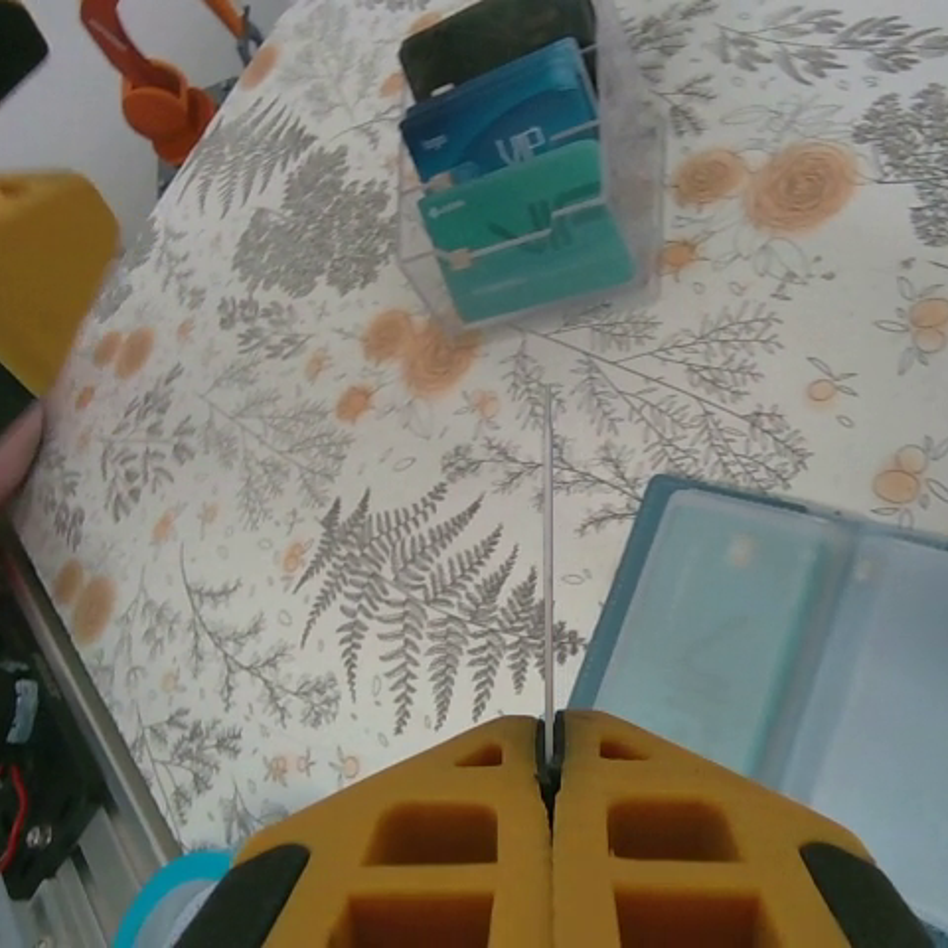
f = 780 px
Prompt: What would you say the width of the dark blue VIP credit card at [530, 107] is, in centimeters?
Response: about 3.6 centimeters

